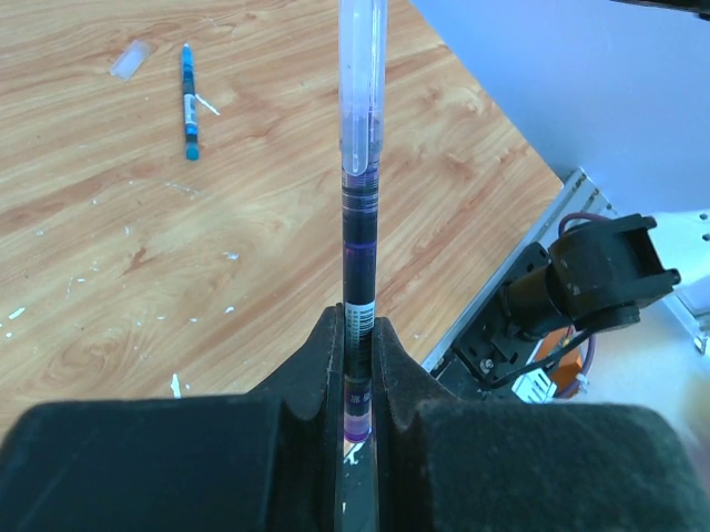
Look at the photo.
The range from the camera to the surface at (529, 356) is 17.0 in.
distance from the surface at (474, 362) to the surface at (155, 375) is roughly 10.5 in
From the lens, the surface at (657, 436) is about 1.3 in away.
